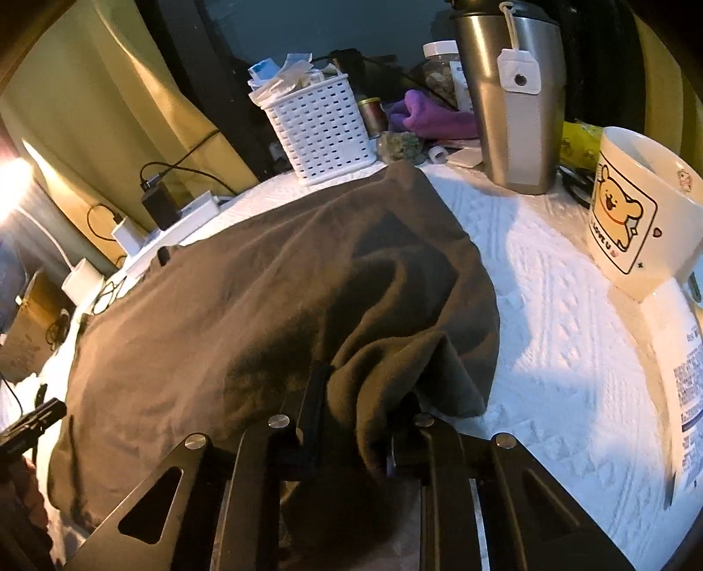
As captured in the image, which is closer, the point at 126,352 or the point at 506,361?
the point at 506,361

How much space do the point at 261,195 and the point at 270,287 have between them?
0.739 feet

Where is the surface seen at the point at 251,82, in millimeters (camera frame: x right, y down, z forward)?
(-104, -233, 208)

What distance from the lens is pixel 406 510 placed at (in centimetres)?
8.1

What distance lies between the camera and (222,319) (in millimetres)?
169

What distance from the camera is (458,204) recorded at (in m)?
0.191

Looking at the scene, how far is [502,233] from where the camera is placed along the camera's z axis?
0.159m

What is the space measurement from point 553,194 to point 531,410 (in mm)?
178

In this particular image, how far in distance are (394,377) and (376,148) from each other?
271mm

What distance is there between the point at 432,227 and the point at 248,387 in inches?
5.61

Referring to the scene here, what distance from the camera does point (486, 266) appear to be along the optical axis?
0.147m

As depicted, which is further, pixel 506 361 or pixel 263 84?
pixel 263 84

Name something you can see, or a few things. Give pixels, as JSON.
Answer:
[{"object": "steel tumbler", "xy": [514, 92]}, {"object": "bear mug", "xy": [637, 207]}]

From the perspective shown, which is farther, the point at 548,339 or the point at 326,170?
the point at 326,170

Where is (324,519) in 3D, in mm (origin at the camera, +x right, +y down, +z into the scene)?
(-10, 89, 83)

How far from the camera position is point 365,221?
6.72 inches

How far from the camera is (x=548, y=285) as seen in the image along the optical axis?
12.4 cm

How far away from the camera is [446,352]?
0.095 metres
